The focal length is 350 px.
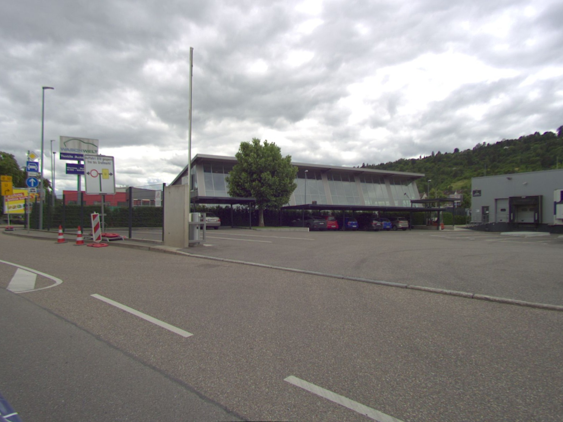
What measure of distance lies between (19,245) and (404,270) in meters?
15.4

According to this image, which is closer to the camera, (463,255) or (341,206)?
(463,255)

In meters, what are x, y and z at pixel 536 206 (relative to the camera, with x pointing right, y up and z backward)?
(29.80, 0.53, -43.14)

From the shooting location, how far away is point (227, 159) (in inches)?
1986

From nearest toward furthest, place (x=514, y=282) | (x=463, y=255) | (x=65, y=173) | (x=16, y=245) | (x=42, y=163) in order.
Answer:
(x=514, y=282) < (x=463, y=255) < (x=16, y=245) < (x=42, y=163) < (x=65, y=173)

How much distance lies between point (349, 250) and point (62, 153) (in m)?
39.0

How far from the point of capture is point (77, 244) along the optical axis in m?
13.7

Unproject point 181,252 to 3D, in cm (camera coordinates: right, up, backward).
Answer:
(-321, -128, -1107)

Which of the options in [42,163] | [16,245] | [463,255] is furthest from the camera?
[42,163]

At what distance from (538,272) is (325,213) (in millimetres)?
33624

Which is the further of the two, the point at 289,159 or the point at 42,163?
the point at 289,159

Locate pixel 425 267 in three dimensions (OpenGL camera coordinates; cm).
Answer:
(335, -127, -841)

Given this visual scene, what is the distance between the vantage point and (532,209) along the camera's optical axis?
4448cm

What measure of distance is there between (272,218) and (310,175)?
24447 millimetres

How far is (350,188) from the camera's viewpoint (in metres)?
63.6

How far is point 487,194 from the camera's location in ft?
160

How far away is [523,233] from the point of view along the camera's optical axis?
38694 millimetres

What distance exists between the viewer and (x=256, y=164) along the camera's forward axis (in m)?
33.3

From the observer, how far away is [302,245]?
46.2ft

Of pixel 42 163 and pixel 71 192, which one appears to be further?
pixel 71 192

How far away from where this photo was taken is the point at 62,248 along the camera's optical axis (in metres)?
13.3

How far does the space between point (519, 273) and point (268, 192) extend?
26.0 m

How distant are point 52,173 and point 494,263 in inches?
1985
